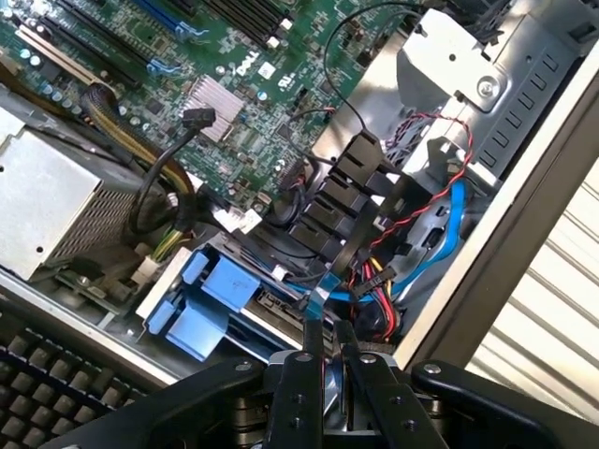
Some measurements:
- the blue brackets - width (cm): 2.6
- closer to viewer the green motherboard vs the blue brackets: blue brackets
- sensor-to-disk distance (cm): 21.4
